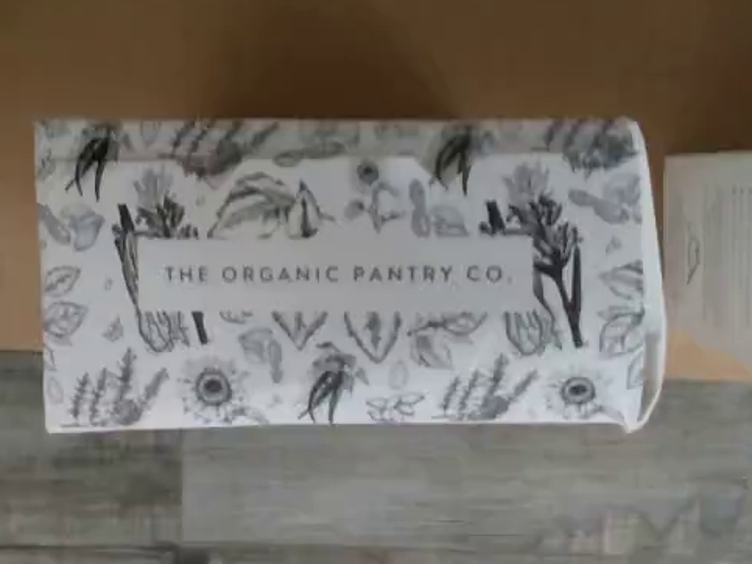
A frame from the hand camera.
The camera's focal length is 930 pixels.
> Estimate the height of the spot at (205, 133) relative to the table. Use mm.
Its height is 183 mm.
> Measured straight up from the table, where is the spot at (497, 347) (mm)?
It's 189 mm up.
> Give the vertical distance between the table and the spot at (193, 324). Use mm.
It's 186 mm up.
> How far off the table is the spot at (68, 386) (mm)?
Its height is 183 mm.
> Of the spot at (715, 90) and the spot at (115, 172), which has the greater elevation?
The spot at (115, 172) is higher.
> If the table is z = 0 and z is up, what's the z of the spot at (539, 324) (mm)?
Its height is 190 mm.
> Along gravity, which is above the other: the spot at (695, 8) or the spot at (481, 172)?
The spot at (481, 172) is higher.
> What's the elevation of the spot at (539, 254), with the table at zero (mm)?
It's 192 mm up.
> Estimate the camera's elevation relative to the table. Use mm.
It's 370 mm up.
